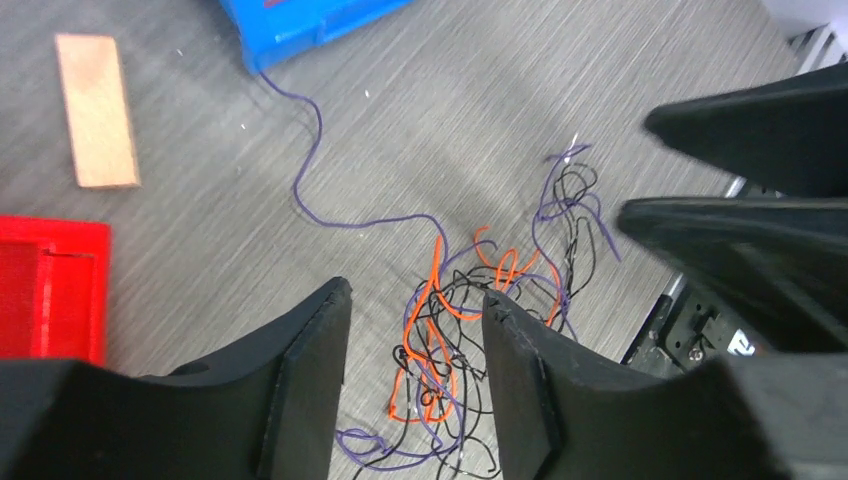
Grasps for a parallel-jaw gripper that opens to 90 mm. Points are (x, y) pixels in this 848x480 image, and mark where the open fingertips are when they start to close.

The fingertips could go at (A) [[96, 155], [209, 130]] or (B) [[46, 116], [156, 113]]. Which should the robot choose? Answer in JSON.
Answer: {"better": "B", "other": "finger_hits_object"}

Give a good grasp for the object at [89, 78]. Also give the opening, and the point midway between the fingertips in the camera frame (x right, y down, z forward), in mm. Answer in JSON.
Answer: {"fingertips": [[48, 118], [156, 116]], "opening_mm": 47, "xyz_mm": [-168, -65, 224]}

